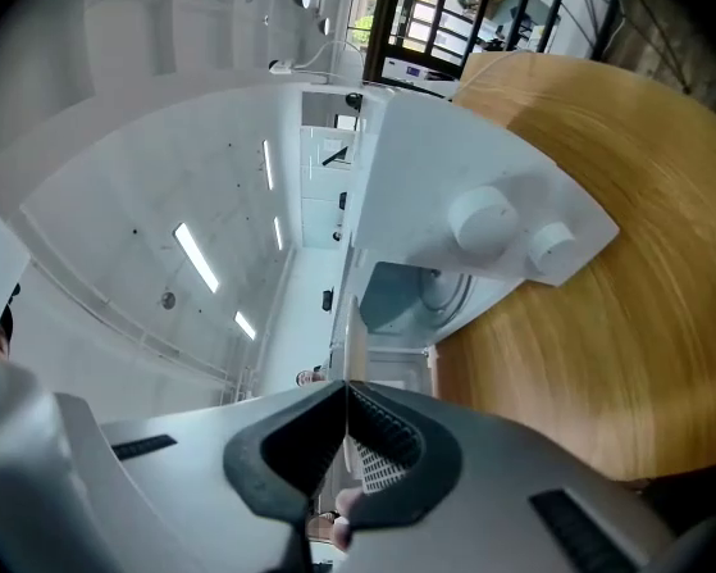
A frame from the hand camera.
> how far away is pixel column 505, row 159 from the camera in this shot
I need it in m.
I'd estimate 0.08 m.
> Which has the larger depth value, pixel column 267, row 358 or pixel column 381, row 295?
Farther: pixel column 267, row 358
> in the picture how much farther away pixel column 277, row 380 is than pixel column 442, row 353
I need it in m.
Close to 4.05 m.
> What's the range from the camera to pixel column 208, row 214? I need it in m.
2.81 m or so.
> Is the gap between the camera and pixel column 205, row 219 smaller than 5 m? Answer yes or no.
Yes.
